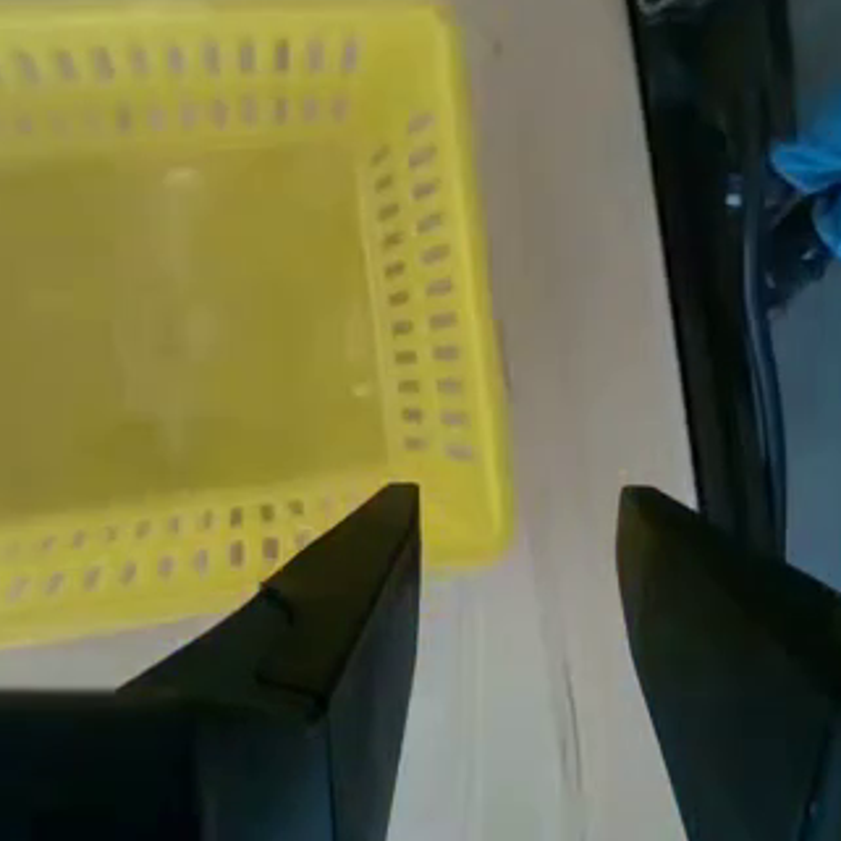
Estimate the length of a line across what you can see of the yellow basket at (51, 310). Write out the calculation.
Real span ~ 11.1 cm
Edges: (46, 1), (64, 635)
Apparent span = sqrt((64 - 46)**2 + (635 - 1)**2) = 634 px
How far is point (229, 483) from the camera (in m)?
0.210
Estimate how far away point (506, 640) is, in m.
0.228
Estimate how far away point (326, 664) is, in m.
0.062
